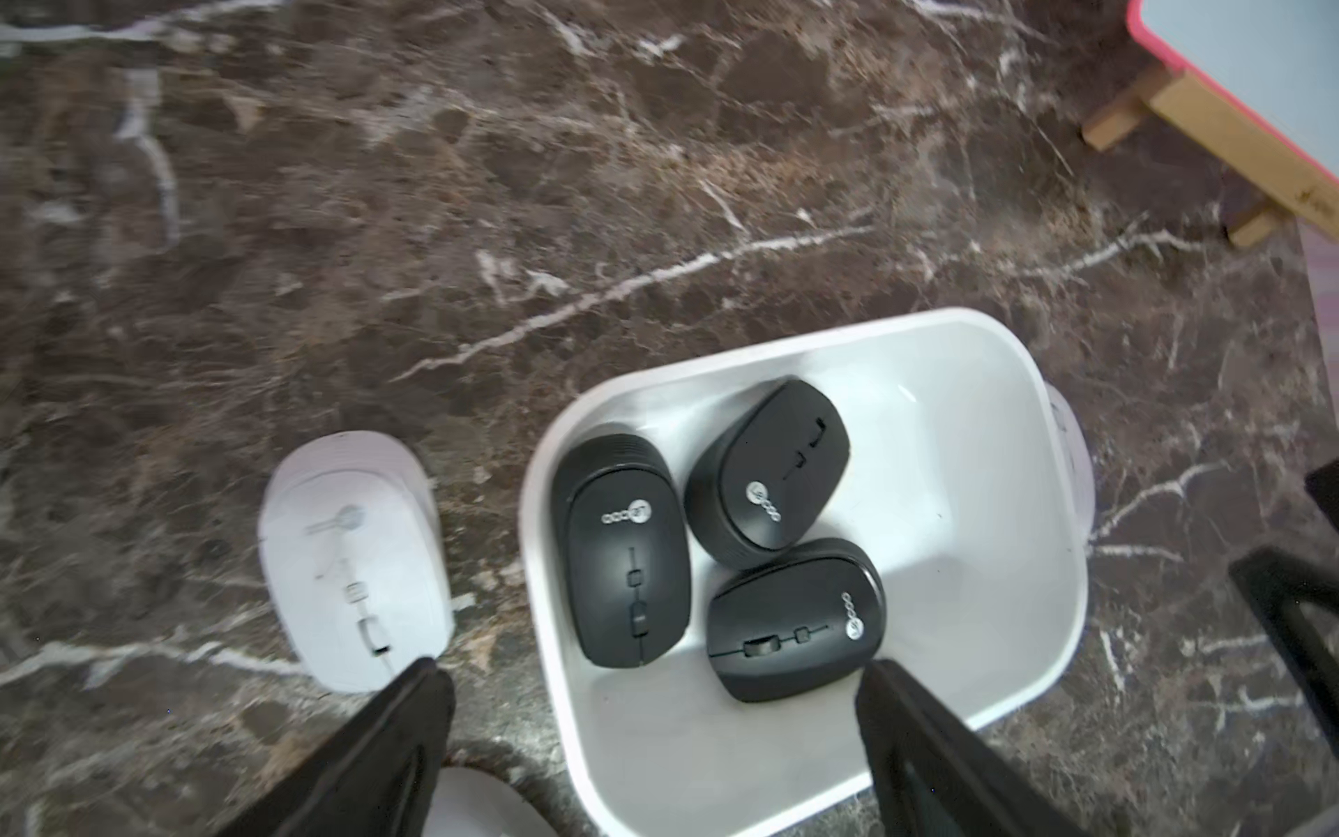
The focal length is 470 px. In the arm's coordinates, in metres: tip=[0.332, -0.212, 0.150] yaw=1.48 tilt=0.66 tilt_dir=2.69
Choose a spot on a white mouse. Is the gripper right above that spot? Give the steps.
White mouse: pixel (351, 530)
Going straight down, the gripper lands at: (590, 584)
Offset right in the picture: about -0.089 m
Offset up in the picture: about 0.022 m
Picture right, in the arm's axes = (cos(yaw), sin(yaw)) = (cos(1.48), sin(1.48)) = (0.091, 0.996)
Picture up, in the arm's axes = (-sin(yaw), cos(yaw)) = (-0.996, 0.091)
Move = offset right * picture right + offset up * picture up = -0.089 * (0.091, 0.996) + 0.022 * (-0.996, 0.091) = (-0.030, -0.087) m
Target = tip + move = (0.332, -0.212) + (-0.030, -0.087) = (0.302, -0.299) m
Length of the move = sqrt((-0.030)^2 + (-0.087)^2) = 0.092 m
Lined up (within 0.02 m)? 0.092 >= 0.02, so no
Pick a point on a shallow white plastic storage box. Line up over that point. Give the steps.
Shallow white plastic storage box: pixel (950, 498)
Going straight down, the gripper lands at: (590, 584)
Offset right in the picture: about 0.208 m
Offset up in the picture: about 0.030 m
Picture right, in the arm's axes = (cos(yaw), sin(yaw)) = (cos(1.48), sin(1.48)) = (0.091, 0.996)
Picture up, in the arm's axes = (-sin(yaw), cos(yaw)) = (-0.996, 0.091)
Move = offset right * picture right + offset up * picture up = 0.208 * (0.091, 0.996) + 0.030 * (-0.996, 0.091) = (-0.011, 0.210) m
Target = tip + move = (0.332, -0.212) + (-0.011, 0.210) = (0.321, -0.002) m
Length of the move = sqrt((-0.011)^2 + 0.210^2) = 0.210 m
Lined up already (within 0.02 m)? 0.210 >= 0.02, so no
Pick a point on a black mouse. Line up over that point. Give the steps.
Black mouse: pixel (797, 620)
Going straight down, the gripper lands at: (590, 584)
Offset right in the picture: about 0.094 m
Offset up in the picture: about -0.020 m
Picture right, in the arm's axes = (cos(yaw), sin(yaw)) = (cos(1.48), sin(1.48)) = (0.091, 0.996)
Picture up, in the arm's axes = (-sin(yaw), cos(yaw)) = (-0.996, 0.091)
Move = offset right * picture right + offset up * picture up = 0.094 * (0.091, 0.996) + (-0.020) * (-0.996, 0.091) = (0.028, 0.092) m
Target = tip + move = (0.332, -0.212) + (0.028, 0.092) = (0.360, -0.120) m
Length of the move = sqrt(0.028^2 + 0.092^2) = 0.096 m
Lined up already (within 0.02 m)? 0.096 >= 0.02, so no
